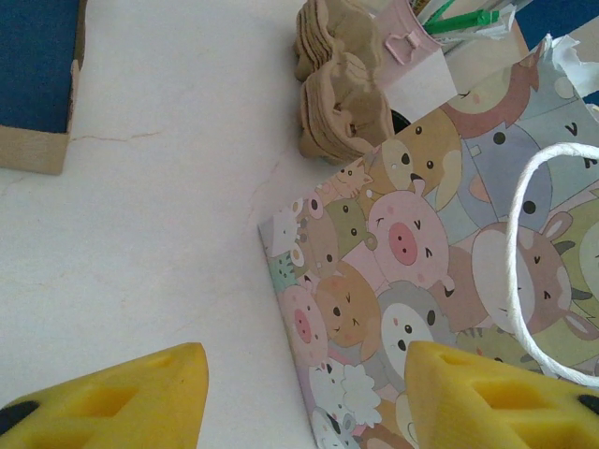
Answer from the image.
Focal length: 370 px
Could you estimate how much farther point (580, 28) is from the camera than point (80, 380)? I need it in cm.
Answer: Estimated 58.2 cm.
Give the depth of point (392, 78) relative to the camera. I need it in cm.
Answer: 53.2 cm.
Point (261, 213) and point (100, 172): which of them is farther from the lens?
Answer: Point (261, 213) is more distant.
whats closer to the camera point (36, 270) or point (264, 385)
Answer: It looks like point (36, 270) is nearer.
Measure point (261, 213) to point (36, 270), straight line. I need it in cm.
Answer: About 18.8 cm, straight-line.
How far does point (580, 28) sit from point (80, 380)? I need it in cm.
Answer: That's roughly 88.4 cm.
